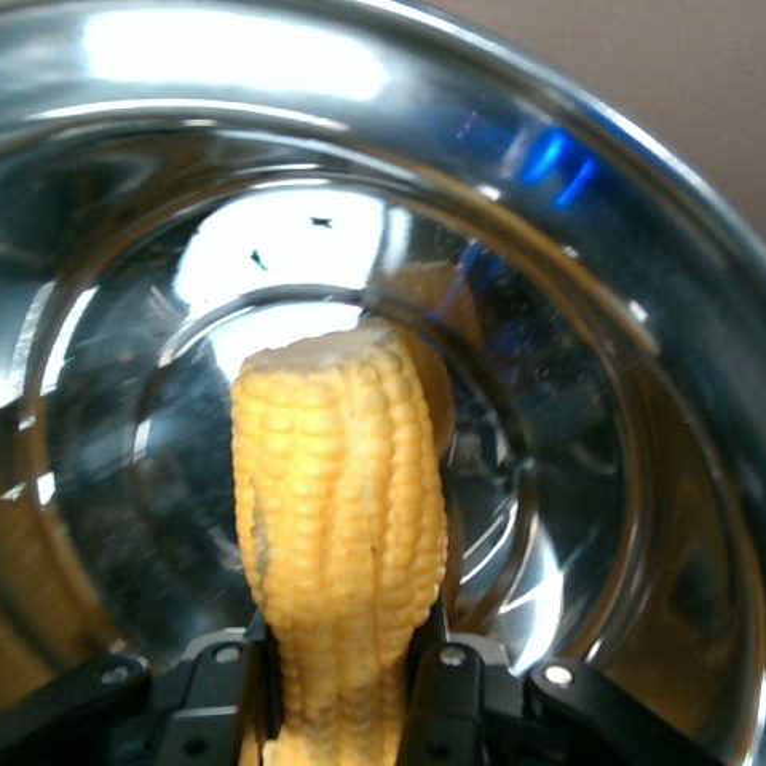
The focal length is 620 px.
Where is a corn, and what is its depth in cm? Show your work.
Location: (340, 511)
Endpoints: (238, 542), (446, 542)
Span in the image = 446 - 238 = 208 px
Physical span ≈ 4.1 cm
Distance = focal length × physical span / span in the image = 620 × 4.1 / 208 = 12.2 cm
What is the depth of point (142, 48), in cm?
10.5
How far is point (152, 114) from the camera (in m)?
0.115
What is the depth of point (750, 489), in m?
0.112
